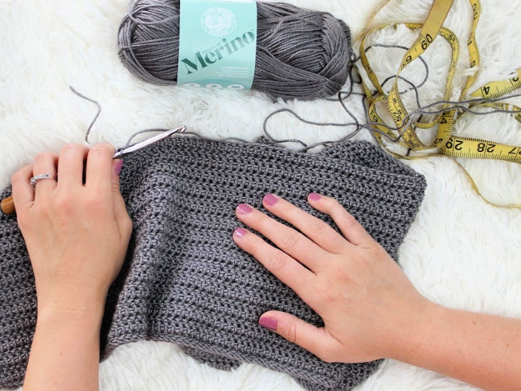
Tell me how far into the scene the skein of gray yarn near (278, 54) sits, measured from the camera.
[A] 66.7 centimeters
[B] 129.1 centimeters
A
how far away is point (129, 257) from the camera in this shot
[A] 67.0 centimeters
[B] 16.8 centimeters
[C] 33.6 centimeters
A
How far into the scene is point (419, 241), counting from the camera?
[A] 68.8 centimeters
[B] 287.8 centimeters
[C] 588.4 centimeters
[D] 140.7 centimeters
A
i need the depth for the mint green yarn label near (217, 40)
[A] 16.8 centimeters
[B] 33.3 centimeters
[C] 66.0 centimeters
C
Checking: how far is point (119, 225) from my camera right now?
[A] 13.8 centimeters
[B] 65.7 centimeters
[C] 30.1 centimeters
B
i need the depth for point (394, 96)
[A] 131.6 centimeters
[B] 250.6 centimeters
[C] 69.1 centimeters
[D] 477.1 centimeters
C
